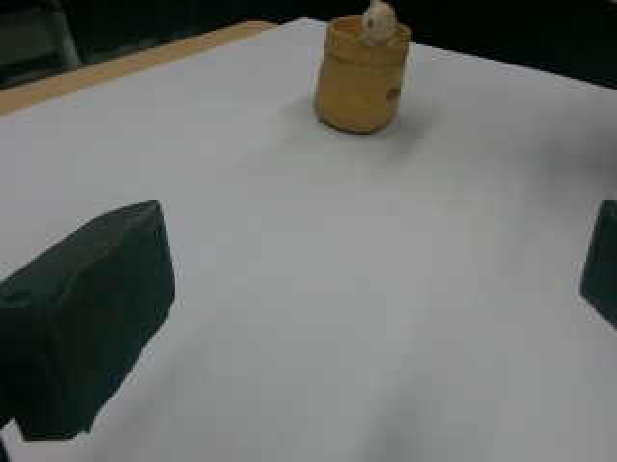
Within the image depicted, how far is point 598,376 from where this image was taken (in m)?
0.186

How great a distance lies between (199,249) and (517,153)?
279mm

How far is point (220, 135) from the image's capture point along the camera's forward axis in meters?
0.356

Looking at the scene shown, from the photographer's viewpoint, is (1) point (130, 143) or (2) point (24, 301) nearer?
(2) point (24, 301)

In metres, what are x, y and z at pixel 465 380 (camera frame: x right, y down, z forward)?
(0.072, 0.068, 0.185)

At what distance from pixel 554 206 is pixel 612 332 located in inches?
4.47

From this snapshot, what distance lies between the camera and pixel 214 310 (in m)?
0.214

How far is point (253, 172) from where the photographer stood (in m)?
0.314

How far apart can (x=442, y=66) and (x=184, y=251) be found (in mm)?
428

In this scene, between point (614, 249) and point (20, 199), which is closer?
point (614, 249)

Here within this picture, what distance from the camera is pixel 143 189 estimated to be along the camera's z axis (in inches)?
11.53

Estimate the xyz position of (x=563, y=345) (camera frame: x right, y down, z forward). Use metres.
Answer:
(0.129, 0.058, 0.199)

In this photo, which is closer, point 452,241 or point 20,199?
point 452,241

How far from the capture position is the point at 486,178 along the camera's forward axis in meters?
0.319

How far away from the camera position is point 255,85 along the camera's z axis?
443 mm

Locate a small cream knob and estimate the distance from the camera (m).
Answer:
(380, 20), 0.299 m

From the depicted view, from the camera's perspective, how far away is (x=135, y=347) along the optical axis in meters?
0.073

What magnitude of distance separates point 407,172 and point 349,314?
0.151 m
